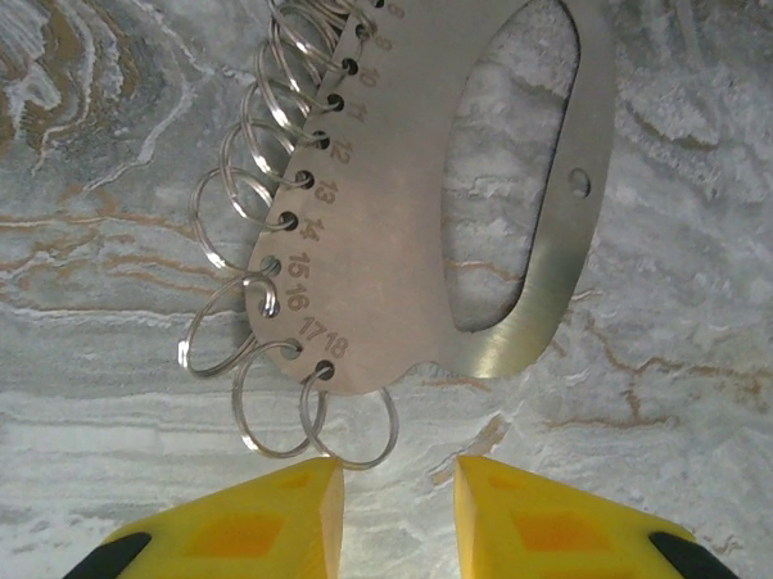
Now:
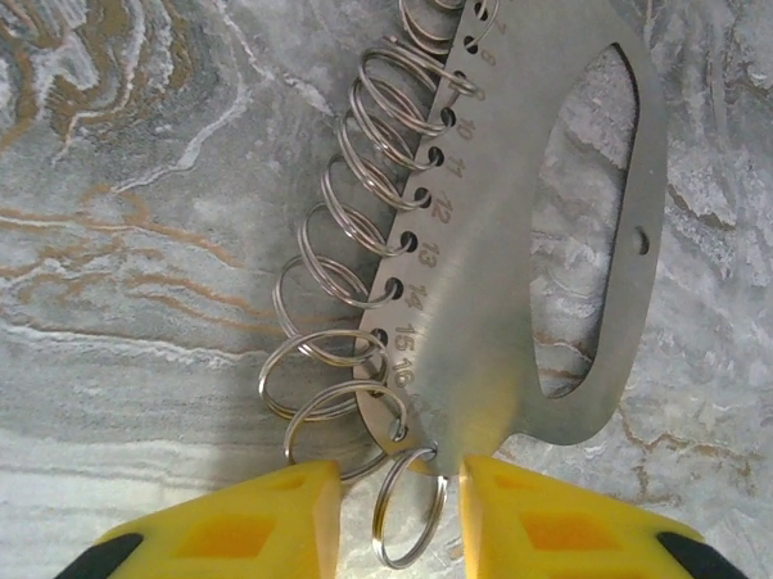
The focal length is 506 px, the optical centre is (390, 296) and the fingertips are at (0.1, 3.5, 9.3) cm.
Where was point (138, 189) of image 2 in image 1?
[105, 185]
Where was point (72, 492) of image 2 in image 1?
[82, 439]
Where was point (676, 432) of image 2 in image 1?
[667, 355]
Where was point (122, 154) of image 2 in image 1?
[89, 158]
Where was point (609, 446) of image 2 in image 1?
[591, 373]
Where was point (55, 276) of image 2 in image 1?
[47, 265]
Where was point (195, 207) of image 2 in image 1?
[157, 194]
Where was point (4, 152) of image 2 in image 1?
out of view
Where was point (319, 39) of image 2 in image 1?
[251, 31]
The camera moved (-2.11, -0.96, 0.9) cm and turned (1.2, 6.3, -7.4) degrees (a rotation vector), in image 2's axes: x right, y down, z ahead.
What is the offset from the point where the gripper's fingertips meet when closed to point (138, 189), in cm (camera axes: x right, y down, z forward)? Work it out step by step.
Same point in image 1: (105, 185)
Lens distortion: small
With the camera's turn undone = (105, 185) rotated by (-1.2, -6.3, 7.4) degrees = (46, 147)
Shift in x = 46 - 138 = -92 px
Pixels from centre = 46 - 390 = -344 px
Depth = (focal length * move right - pixels from centre * move ahead) / shift = (506 * (-2.11) - (-344) * 0.9) / (-92) = (-1067.66 - (-309.6)) / (-92) = -758.06 / (-92) = 8.2 cm
Right of the camera = (x - centre x) * depth / focal length = (138 - 390) * 8.2 / 506 = -4.1 cm
Down from the camera = (y - centre y) * depth / focal length = (189 - 296) * 8.2 / 506 = -1.7 cm
Offset = (right, down, depth) - fingertips = (-4.1, -1.7, 8.2) - (0.1, 3.5, 9.3) = (-4.2, -5.2, -1.1) cm
If I closed now, would that point be between the fingertips? no
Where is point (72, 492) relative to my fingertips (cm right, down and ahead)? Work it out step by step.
Same point in image 1: (82, 439)
Lens distortion: small
With the camera's turn undone = (82, 439) rotated by (-1.2, -6.3, 7.4) degrees = (-21, 414)
Shift in x = -21 - 72 = -93 px
Pixels from centre = -21 - 390 = -411 px
Depth = (focal length * move right - pixels from centre * move ahead) / shift = (506 * (-2.11) - (-411) * 0.9) / (-93) = (-1067.66 - (-369.9)) / (-93) = -697.76 / (-93) = 7.5 cm
Right of the camera = (x - centre x) * depth / focal length = (72 - 390) * 7.5 / 506 = -4.7 cm
Down from the camera = (y - centre y) * depth / focal length = (492 - 296) * 7.5 / 506 = 2.9 cm
Offset = (right, down, depth) - fingertips = (-4.7, 2.9, 7.5) - (0.1, 3.5, 9.3) = (-4.8, -0.6, -1.8) cm
If I closed now, would that point be between the fingertips? maybe
